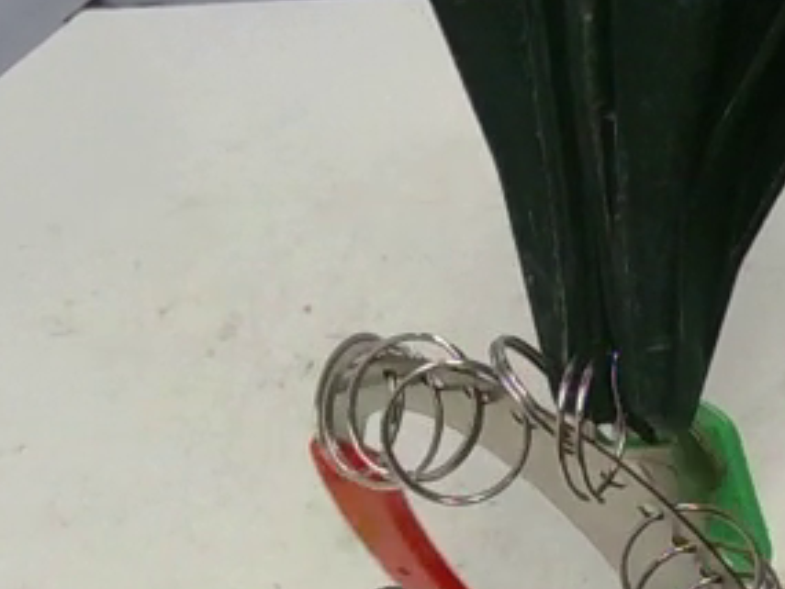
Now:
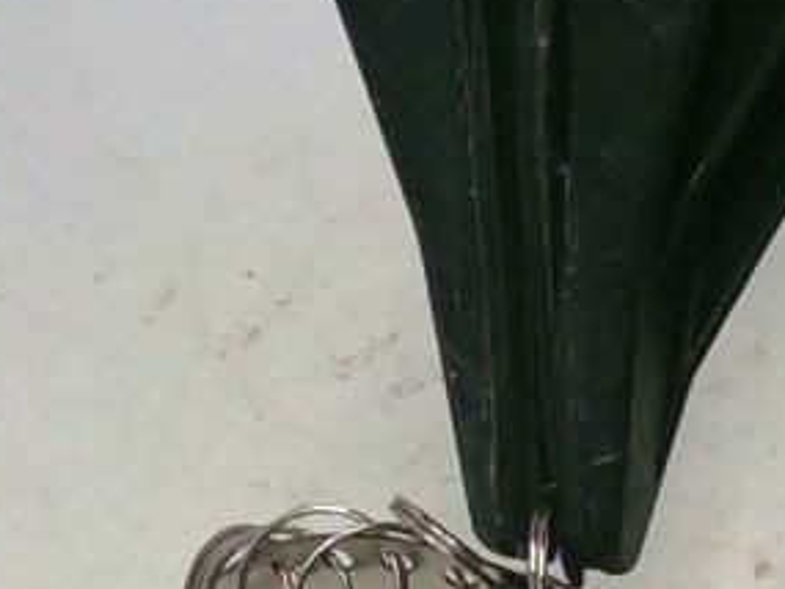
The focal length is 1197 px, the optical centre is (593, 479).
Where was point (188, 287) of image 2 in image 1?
[249, 321]
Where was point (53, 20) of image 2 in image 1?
[122, 69]
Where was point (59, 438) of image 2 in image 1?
[127, 462]
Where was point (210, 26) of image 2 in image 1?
[270, 74]
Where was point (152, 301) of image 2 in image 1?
[215, 334]
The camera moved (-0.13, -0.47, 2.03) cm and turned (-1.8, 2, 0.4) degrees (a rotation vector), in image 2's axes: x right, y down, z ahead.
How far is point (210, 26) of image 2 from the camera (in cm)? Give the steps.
In image 1: (270, 74)
Lens distortion: small
With the camera's turn undone = (270, 74) rotated by (1.8, -2, -0.4) degrees = (218, 30)
Disparity in x = 218 - 210 = 8 px, too small to triangulate
Depth ≈ 66.8 cm
